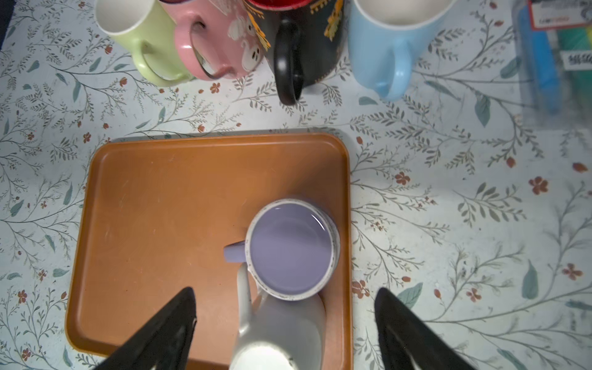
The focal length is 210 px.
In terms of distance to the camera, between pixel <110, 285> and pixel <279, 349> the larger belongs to pixel <110, 285>.
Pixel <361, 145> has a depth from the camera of 25.3 centimetres.
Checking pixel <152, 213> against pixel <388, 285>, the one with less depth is pixel <388, 285>.
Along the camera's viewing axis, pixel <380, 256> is 23.1 centimetres out.
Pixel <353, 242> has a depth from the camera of 23.9 centimetres.
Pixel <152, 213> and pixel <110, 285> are 11.0 centimetres apart.
